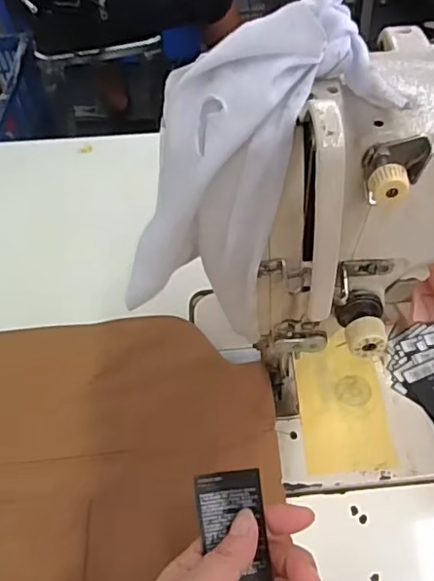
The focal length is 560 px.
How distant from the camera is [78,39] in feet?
4.332

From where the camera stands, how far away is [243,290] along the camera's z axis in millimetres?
279

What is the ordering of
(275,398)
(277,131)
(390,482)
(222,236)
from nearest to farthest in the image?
(277,131) < (222,236) < (390,482) < (275,398)

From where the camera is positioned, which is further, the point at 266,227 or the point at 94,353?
the point at 94,353

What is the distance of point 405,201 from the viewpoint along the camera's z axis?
0.238 meters

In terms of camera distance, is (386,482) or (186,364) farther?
(186,364)

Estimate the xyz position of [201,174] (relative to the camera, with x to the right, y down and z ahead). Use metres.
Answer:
(-0.006, -0.046, 0.233)

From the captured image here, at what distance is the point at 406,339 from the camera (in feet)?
1.363

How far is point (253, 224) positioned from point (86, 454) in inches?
8.38

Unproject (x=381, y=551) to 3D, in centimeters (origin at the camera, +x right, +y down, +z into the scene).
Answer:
(9.8, 15.5, 31.5)

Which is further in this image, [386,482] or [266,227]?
[386,482]

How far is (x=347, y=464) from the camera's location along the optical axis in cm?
35.5

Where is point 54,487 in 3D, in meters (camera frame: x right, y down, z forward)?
(-0.104, 0.127, 0.363)

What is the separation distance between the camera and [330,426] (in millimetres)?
375

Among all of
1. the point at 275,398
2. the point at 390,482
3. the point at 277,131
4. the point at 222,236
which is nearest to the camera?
the point at 277,131

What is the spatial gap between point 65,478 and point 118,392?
0.066 m

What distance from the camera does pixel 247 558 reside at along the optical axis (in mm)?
263

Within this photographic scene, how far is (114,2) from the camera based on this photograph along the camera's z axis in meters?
1.287

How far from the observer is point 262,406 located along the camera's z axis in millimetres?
377

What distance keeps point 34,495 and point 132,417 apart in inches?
3.04

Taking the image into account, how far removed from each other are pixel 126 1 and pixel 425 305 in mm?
1117

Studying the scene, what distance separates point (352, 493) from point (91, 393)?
0.628 feet

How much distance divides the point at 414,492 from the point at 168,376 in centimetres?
18.3
